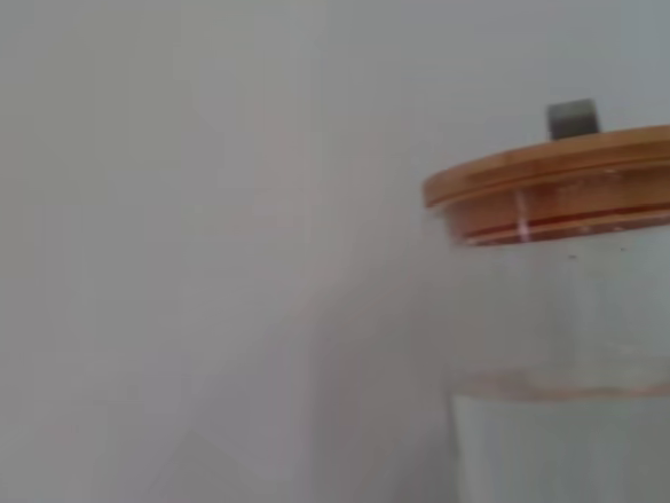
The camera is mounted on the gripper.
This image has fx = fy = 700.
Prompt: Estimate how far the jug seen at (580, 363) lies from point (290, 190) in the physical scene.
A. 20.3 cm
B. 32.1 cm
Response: A.

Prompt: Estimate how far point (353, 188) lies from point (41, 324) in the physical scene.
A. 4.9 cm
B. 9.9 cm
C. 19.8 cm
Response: C.

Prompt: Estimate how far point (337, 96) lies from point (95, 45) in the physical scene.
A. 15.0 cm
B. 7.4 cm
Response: A.

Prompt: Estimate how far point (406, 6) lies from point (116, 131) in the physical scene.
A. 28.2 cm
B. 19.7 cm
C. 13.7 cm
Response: B.

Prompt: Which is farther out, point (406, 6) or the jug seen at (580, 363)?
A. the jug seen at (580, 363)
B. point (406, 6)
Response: B.

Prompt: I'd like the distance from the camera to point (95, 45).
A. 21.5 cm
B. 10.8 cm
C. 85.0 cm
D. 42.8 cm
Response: D.

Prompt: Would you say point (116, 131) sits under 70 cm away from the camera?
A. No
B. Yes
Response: B.

